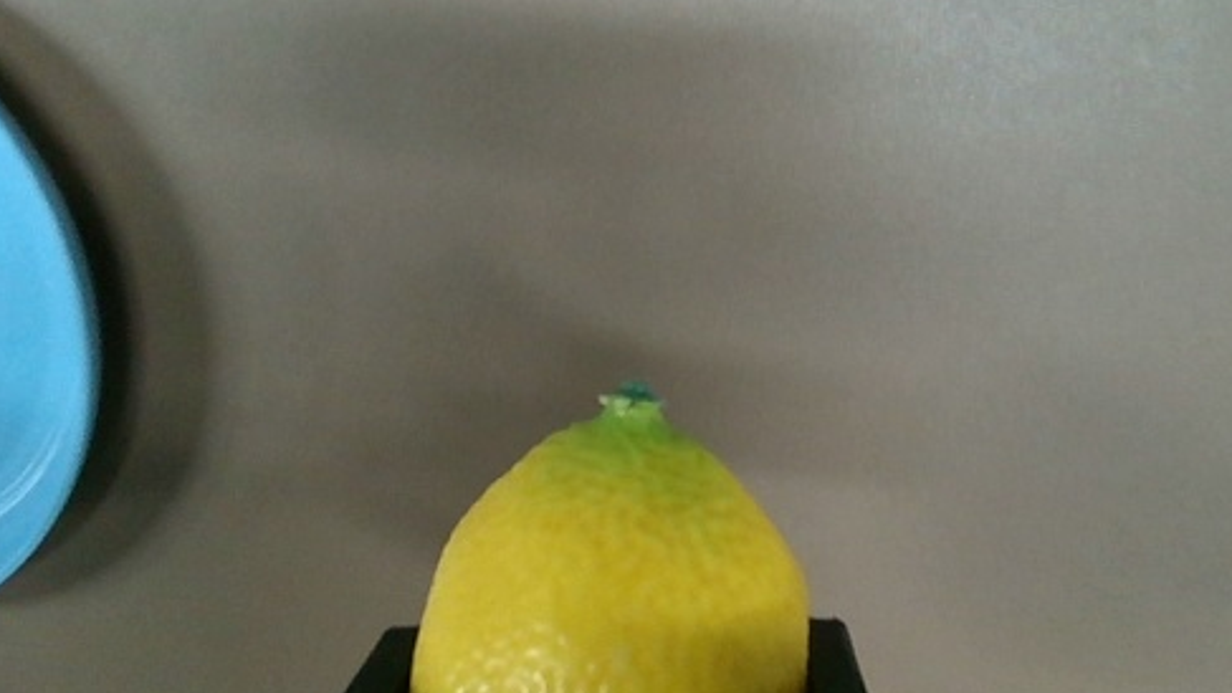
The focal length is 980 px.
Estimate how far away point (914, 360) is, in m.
0.262
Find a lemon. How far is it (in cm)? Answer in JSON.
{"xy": [608, 681], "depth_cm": 11.8}
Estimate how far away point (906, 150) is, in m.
0.248
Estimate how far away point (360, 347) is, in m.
0.276
